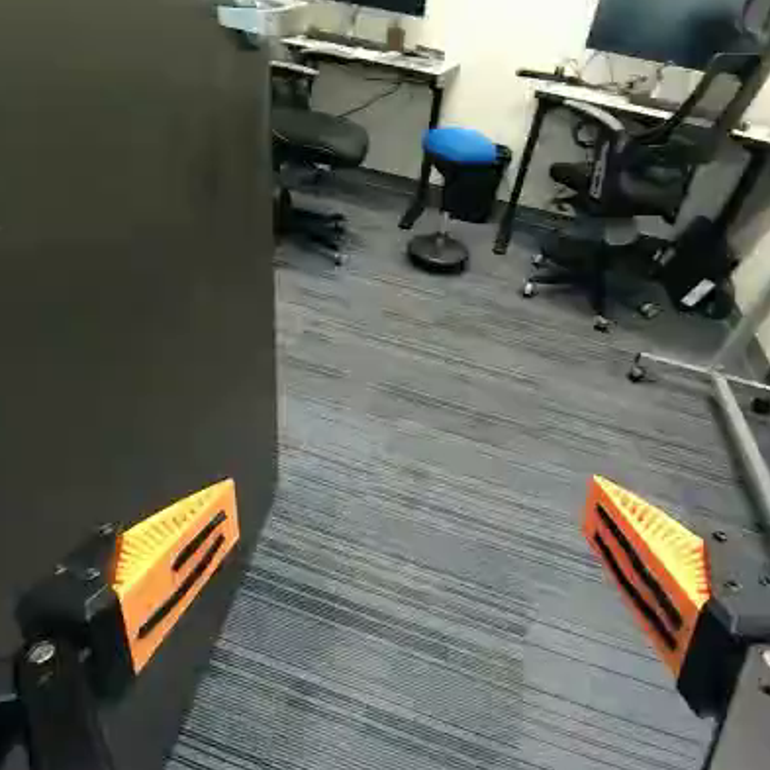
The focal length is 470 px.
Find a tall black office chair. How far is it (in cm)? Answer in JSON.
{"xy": [716, 91], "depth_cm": 158.2}
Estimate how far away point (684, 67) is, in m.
2.098
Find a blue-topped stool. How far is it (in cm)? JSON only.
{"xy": [461, 145], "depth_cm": 187.0}
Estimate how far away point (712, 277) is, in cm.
221.3
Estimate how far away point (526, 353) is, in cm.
183.9
